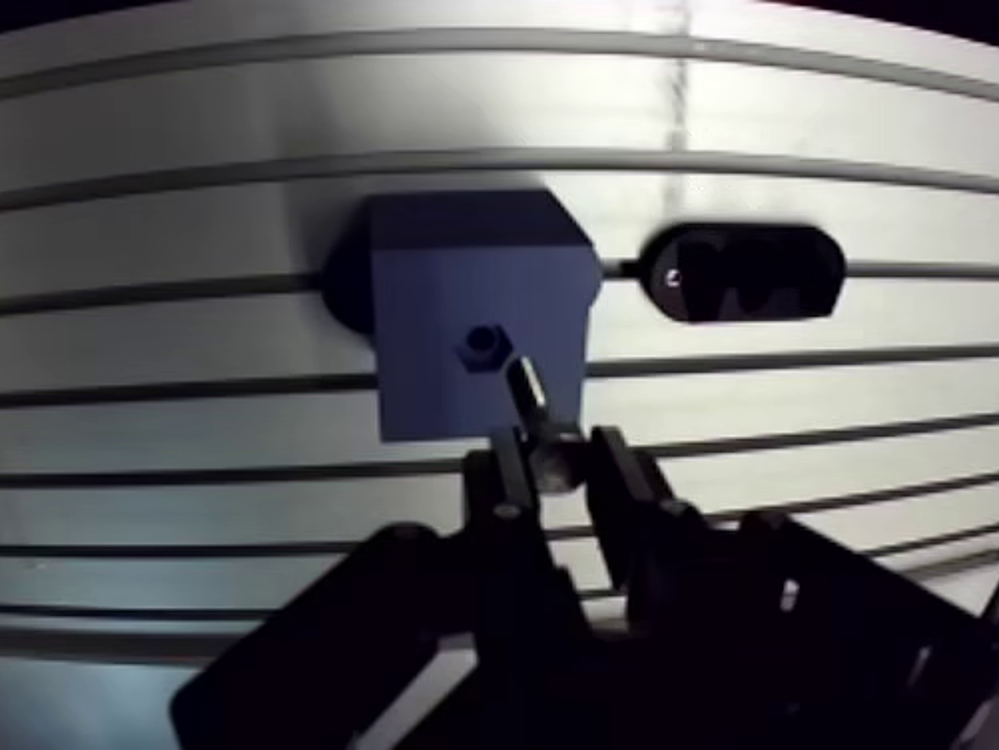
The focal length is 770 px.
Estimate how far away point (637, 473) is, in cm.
15.2
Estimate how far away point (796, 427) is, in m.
0.377
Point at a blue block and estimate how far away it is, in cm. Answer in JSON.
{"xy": [483, 258], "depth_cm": 24.8}
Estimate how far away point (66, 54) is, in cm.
26.6
